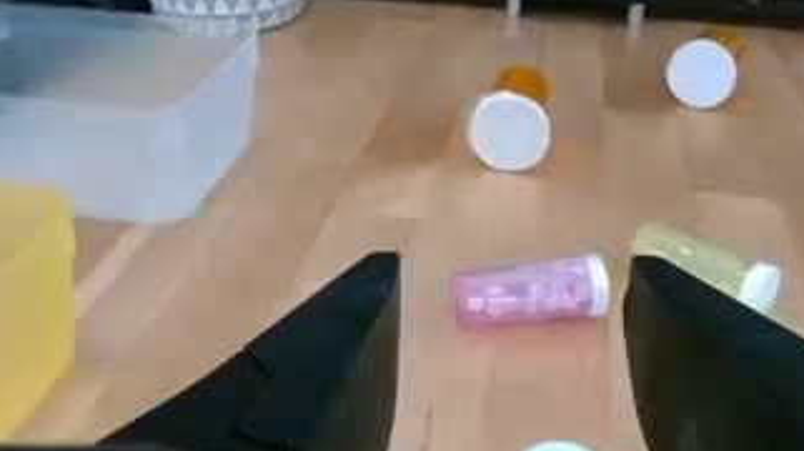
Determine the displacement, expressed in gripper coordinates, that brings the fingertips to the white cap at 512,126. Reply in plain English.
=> Move 2.7 centimeters right, 8.3 centimeters down and 33.2 centimeters forward.
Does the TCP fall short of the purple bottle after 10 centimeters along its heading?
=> Yep
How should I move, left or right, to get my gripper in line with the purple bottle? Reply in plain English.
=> I'm going with right.
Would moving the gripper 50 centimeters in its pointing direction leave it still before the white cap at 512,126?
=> Nope
